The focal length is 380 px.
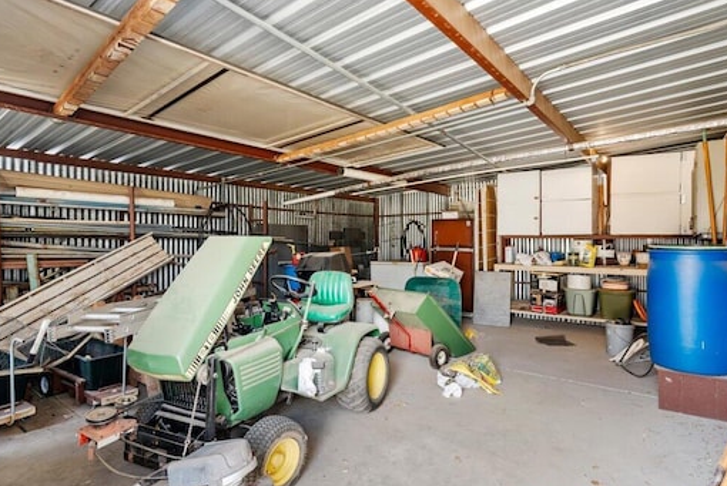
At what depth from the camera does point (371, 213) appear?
1130 centimetres

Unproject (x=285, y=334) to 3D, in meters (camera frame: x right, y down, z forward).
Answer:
(-0.57, 0.68, 2.79)

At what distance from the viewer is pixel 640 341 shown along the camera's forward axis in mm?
4519

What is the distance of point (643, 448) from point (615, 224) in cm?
411

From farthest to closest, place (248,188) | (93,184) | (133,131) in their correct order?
(248,188) → (93,184) → (133,131)

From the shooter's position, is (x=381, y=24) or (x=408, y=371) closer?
(x=381, y=24)

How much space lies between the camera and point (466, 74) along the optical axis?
3253 millimetres

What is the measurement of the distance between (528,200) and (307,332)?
5081mm

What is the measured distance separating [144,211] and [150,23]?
5074mm

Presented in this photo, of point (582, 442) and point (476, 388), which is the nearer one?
point (582, 442)

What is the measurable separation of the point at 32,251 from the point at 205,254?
4.03 meters

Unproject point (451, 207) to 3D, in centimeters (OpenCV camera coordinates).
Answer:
(193, -76, 837)

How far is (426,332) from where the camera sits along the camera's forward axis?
459 cm

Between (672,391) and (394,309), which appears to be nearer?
(672,391)

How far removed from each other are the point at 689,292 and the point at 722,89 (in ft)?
6.92

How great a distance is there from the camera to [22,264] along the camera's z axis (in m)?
4.92

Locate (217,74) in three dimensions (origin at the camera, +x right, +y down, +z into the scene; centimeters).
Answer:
(-115, -132, 308)

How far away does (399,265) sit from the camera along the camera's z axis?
743cm

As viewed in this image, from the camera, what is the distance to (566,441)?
9.12 ft

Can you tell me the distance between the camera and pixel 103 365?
373 cm

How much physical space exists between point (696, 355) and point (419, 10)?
339 centimetres

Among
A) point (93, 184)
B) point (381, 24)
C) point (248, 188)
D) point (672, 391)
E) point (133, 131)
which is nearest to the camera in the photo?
point (381, 24)

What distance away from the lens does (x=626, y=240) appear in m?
6.69
